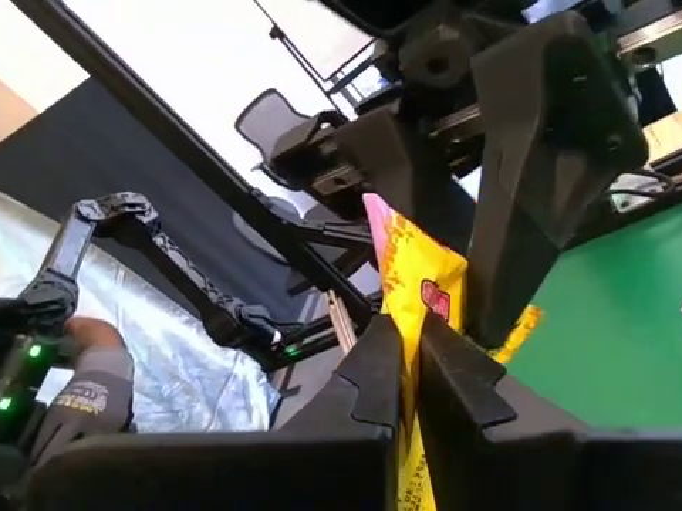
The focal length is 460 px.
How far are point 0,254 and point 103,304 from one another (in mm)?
399

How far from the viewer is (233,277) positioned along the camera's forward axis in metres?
2.588

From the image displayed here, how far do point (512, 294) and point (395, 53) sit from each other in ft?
0.316

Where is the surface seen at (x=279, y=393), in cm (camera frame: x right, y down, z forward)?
(-33.4, 75.7, 254.6)

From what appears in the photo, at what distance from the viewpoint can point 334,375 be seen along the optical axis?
7.3cm

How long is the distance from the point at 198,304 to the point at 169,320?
147.8 cm

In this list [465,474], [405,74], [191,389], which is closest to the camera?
[465,474]

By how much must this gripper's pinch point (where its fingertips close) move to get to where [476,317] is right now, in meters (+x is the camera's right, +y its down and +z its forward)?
(0.017, -0.004, 0.004)

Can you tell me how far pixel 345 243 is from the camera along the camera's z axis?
65.4cm

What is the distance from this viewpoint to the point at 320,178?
8.10 inches

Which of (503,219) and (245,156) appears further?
(245,156)

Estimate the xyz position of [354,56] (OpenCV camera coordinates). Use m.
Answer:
(0.099, -1.417, 3.273)

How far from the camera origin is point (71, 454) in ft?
0.116

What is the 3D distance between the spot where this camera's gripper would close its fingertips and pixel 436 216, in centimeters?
5.9

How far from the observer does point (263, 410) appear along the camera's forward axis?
240.9 centimetres

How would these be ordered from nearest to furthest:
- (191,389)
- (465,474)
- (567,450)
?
1. (567,450)
2. (465,474)
3. (191,389)

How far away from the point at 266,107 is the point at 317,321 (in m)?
2.910

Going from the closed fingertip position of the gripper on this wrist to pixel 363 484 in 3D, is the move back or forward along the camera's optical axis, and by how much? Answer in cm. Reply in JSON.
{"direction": "back", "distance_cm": 7.4}

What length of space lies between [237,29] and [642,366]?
11.392 feet

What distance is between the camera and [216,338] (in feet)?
2.756

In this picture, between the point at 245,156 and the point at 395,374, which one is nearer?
the point at 395,374

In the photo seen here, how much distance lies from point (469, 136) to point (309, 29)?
3.406 meters

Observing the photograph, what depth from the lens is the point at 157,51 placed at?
3.350 metres

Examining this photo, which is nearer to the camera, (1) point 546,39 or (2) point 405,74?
(1) point 546,39

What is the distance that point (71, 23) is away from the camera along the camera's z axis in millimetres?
545

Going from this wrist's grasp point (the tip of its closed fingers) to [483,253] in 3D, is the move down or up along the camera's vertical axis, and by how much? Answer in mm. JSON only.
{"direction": "up", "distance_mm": 19}

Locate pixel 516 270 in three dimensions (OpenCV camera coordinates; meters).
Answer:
(0.045, 0.004, 0.116)
